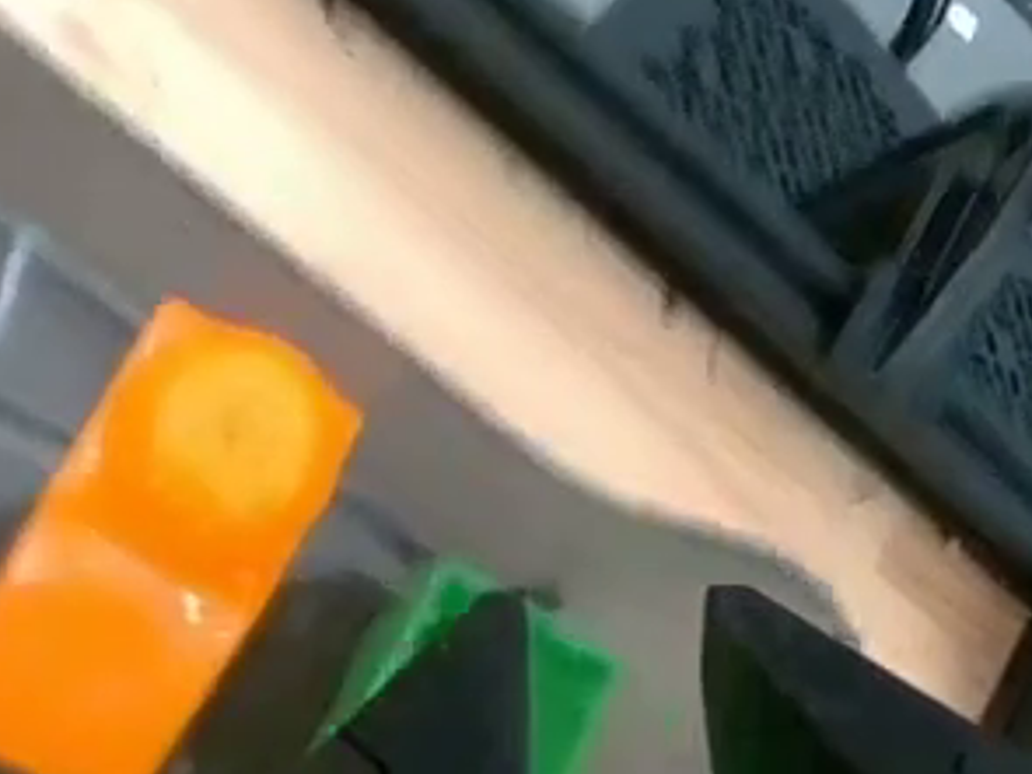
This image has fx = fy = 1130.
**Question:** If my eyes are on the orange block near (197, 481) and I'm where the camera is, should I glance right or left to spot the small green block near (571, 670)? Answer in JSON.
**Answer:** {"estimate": "right"}

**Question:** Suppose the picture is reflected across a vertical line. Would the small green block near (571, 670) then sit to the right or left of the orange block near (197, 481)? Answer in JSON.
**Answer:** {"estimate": "left"}

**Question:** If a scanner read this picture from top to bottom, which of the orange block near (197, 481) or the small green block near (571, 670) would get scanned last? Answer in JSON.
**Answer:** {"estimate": "the small green block"}

